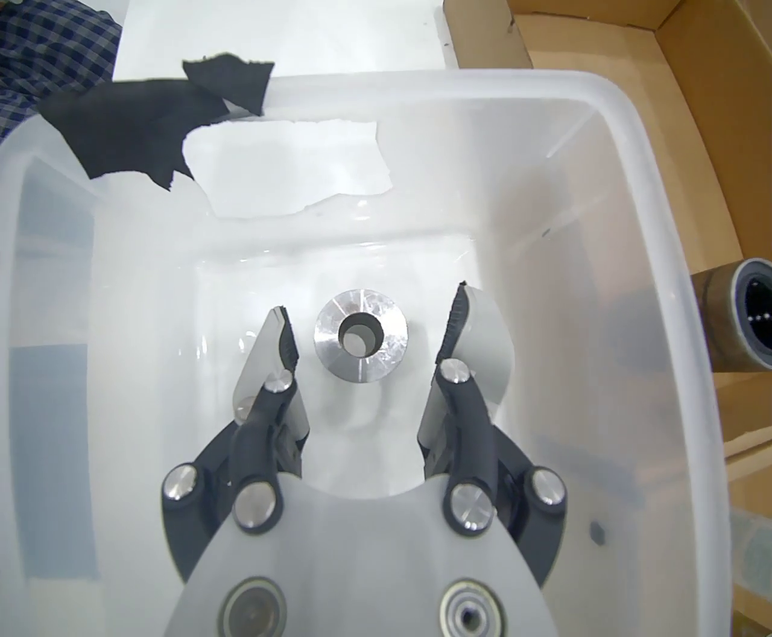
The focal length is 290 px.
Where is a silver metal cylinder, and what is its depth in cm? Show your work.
Location: (360, 335)
Edge pixels: (314, 335), (407, 335)
Size in the image = 407 - 314 = 93 px
Real size ≈ 3.7 cm
Depth = focal length × real size / size in the image = 290 × 3.7 / 93 = 11.5 cm
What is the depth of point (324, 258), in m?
0.17
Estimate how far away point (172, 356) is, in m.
0.15
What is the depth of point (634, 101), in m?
0.20
